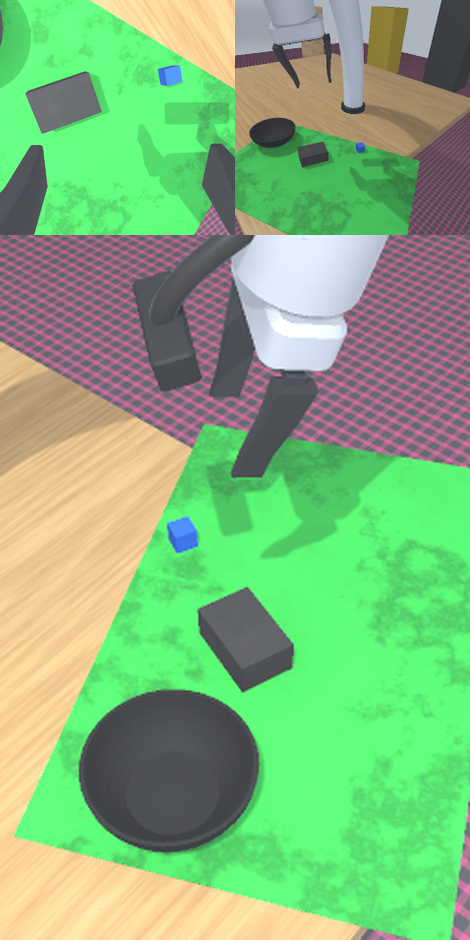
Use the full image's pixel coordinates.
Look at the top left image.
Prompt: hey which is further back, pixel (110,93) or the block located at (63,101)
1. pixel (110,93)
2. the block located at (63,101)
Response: 1. pixel (110,93)

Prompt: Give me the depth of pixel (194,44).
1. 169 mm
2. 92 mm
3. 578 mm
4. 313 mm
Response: 4. 313 mm

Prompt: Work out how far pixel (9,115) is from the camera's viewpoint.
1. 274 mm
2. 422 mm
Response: 1. 274 mm

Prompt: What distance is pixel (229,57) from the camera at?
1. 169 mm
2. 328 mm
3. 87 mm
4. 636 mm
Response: 2. 328 mm

